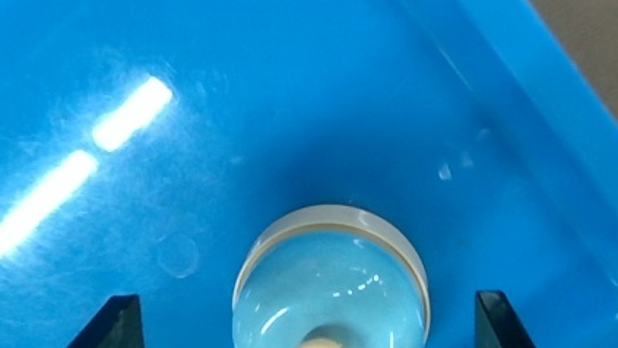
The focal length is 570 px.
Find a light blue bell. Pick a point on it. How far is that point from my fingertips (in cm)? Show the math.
Where the fingertips would meet: at (307, 303), depth ≈ 16.4 cm
Light blue bell: at (329, 310), depth ≈ 15.7 cm
Ahead = object depth − fingertip depth = 15.7 − 16.4 = -0.7 cm
Right of the fingertips ≈ 0.6 cm
Down from the fingertips ≈ 0.0 cm
Straight-line distance = √(ahead² + right² + down²) = √((-0.7)² + 0.6² + 0.0²) = 0.9 cm
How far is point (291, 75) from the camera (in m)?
0.182
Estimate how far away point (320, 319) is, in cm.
15.6
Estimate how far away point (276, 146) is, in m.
0.186
